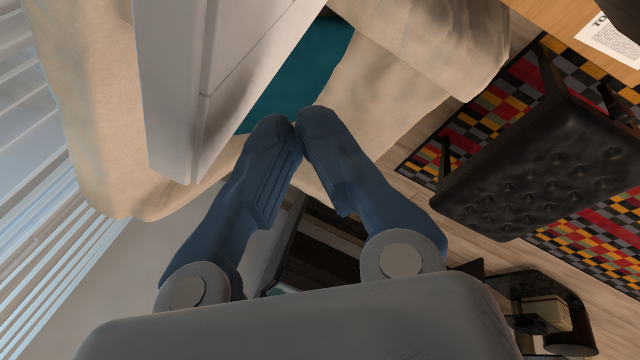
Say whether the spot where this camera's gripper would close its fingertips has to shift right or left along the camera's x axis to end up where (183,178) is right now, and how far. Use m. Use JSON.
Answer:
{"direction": "left", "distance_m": 0.045}

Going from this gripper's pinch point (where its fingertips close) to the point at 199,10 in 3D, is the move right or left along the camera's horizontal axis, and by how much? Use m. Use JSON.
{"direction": "left", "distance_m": 0.017}

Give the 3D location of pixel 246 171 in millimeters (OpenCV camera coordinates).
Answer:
(-24, -3, 99)

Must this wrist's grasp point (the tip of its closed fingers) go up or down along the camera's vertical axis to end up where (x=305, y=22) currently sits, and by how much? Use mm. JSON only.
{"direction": "up", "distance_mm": 79}

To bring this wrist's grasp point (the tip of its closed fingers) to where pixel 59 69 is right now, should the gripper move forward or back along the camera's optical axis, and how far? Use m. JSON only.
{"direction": "forward", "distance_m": 0.300}

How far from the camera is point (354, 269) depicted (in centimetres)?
224.7

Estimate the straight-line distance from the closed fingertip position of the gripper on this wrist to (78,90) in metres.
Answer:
0.49

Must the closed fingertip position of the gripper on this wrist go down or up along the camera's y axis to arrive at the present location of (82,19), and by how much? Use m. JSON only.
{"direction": "up", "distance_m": 0.167}

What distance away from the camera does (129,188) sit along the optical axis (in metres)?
0.72

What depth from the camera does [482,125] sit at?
4.550 feet

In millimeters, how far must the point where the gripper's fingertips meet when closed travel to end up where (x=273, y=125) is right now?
17

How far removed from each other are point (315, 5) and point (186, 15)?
0.503ft

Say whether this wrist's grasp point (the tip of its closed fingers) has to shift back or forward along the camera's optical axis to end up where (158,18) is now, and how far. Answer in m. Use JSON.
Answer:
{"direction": "back", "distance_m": 0.054}

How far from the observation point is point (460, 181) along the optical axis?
43.84 inches

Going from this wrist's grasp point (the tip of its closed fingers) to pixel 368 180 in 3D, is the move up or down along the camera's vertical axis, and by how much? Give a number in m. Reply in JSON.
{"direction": "down", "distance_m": 0.020}

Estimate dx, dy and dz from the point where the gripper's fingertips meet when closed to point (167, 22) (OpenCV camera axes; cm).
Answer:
(-2.6, -1.6, -5.4)

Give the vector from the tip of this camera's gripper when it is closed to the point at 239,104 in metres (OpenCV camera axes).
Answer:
(-0.025, -0.012, 0.003)

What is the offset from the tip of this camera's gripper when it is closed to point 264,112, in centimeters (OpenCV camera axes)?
(-15.1, -17.4, 74.0)
